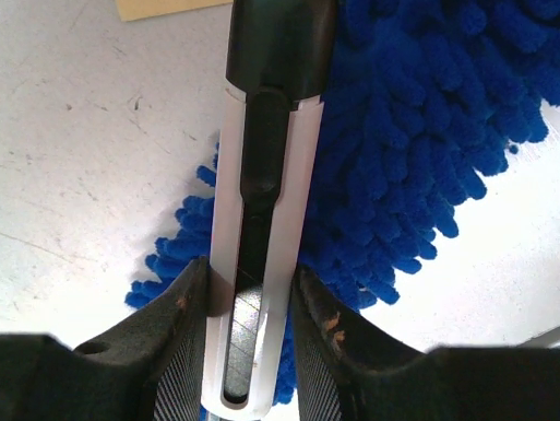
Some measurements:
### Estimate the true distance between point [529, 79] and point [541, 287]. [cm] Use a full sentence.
The distance of point [529, 79] from point [541, 287] is about 10 centimetres.

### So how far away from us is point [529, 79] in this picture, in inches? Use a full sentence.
In this image, the depth of point [529, 79] is roughly 5 inches.

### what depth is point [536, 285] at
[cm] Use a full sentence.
The camera is separated from point [536, 285] by 19 centimetres.

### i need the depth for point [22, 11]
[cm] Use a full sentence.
The distance from the camera to point [22, 11] is 18 centimetres.

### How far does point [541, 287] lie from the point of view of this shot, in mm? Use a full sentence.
From where the picture was taken, point [541, 287] is about 186 millimetres away.

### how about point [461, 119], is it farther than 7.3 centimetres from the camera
yes

